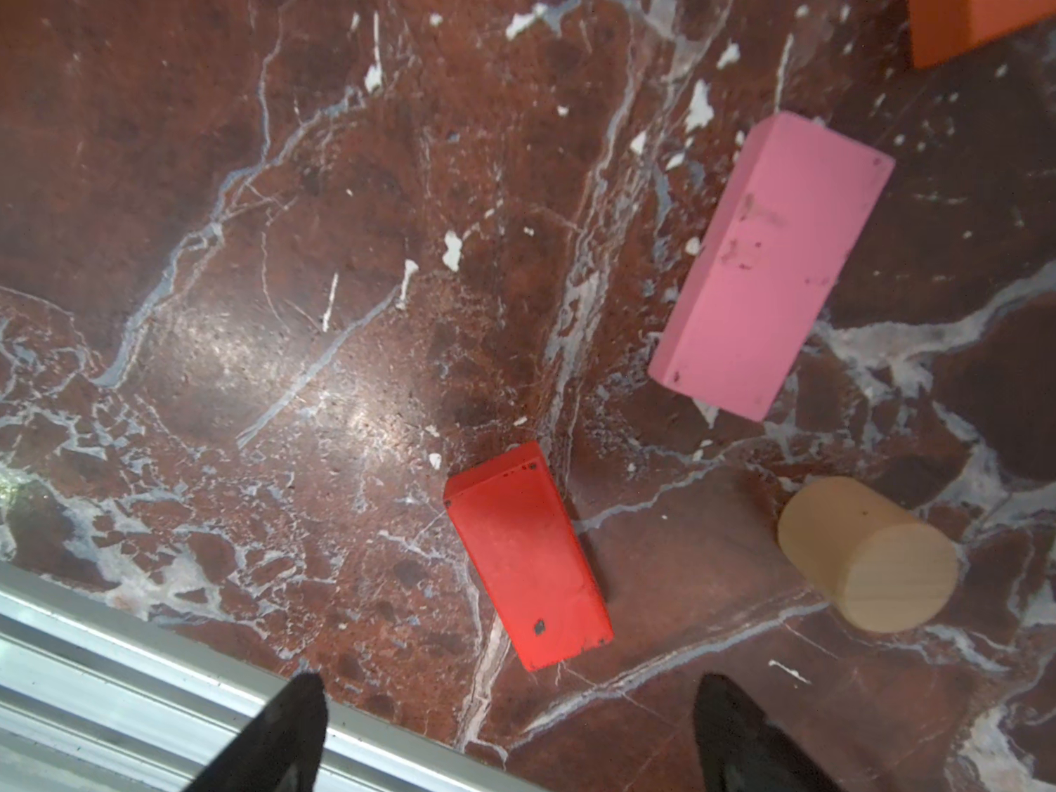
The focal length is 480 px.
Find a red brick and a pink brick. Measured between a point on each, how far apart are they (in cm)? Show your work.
Red brick: pixel (526, 556), depth ~ 13.5 cm
Pink brick: pixel (770, 265), depth ~ 11.0 cm
Offset across the image ~ 8.9 cm
Depth offset = 13.5 - 11.0 = 2.5 cm
Straight-line distance = sqrt(offset across the image**2 + depth offset**2) = sqrt(8.9**2 + 2.5**2) = 9.2 cm
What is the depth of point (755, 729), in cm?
7.5
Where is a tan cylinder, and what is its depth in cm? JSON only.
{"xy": [870, 556], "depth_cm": 11.6}
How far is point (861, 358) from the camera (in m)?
0.132
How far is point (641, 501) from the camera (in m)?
0.145
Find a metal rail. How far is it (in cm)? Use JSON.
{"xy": [66, 641], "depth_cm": 16.5}
